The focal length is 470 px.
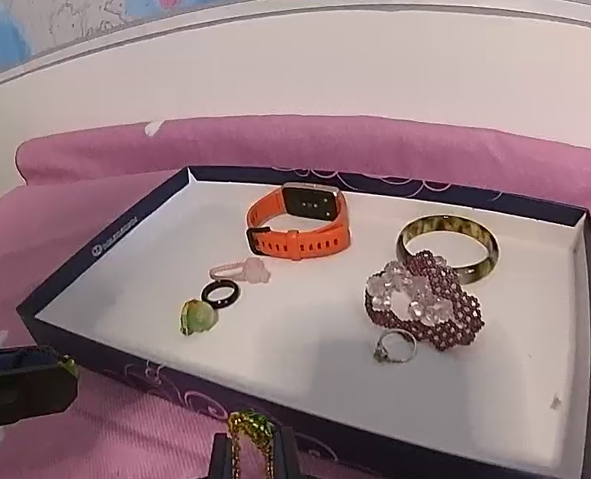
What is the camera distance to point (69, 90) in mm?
511

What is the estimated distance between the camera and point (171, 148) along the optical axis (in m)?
0.46

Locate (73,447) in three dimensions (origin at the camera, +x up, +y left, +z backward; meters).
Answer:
(-0.095, 0.105, -0.186)

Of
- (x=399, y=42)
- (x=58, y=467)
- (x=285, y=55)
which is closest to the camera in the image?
(x=58, y=467)

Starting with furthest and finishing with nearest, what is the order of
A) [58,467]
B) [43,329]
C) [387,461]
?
[43,329], [58,467], [387,461]

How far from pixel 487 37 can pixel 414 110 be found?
8.7 centimetres

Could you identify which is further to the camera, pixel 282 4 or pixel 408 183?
pixel 282 4

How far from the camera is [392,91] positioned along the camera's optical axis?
0.36 m

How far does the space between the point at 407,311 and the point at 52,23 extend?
508 mm

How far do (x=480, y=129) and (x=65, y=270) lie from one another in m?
0.31

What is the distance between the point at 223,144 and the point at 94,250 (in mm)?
180

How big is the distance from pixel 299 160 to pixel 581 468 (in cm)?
32.1

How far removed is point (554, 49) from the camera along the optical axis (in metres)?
0.28

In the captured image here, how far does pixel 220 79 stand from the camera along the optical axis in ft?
1.38

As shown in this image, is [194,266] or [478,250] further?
[194,266]

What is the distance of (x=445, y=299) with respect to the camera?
21.5cm

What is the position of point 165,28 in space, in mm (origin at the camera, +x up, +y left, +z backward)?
(210, 118, -411)

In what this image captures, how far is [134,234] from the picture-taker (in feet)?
1.06

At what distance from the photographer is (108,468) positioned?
175mm

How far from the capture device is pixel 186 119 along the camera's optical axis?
1.486 feet

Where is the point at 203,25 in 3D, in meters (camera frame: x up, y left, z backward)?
(0.202, 0.078, -0.396)

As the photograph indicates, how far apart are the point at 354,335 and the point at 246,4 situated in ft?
0.97
